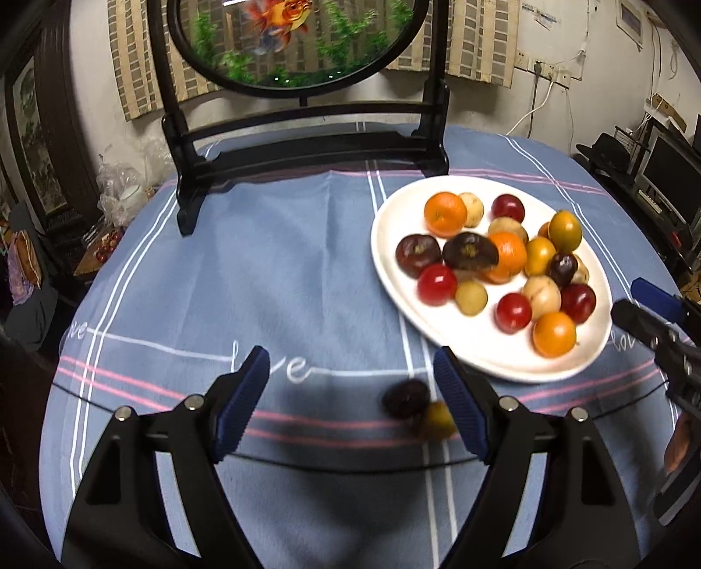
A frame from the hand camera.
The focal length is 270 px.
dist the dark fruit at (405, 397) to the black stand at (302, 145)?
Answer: Roughly 12.2 inches in a straight line.
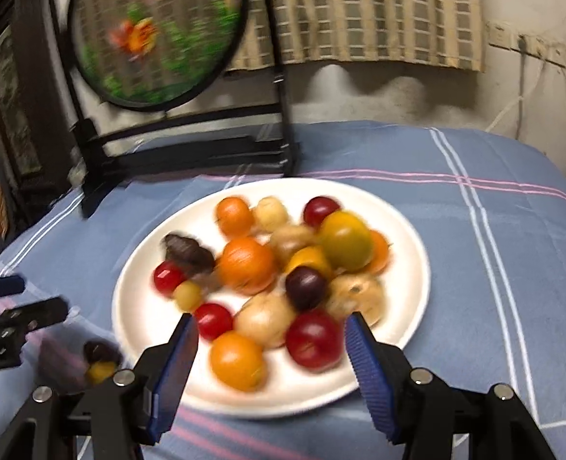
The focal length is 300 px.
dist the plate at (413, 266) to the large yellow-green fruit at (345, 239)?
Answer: Roughly 2.6 inches in a straight line.
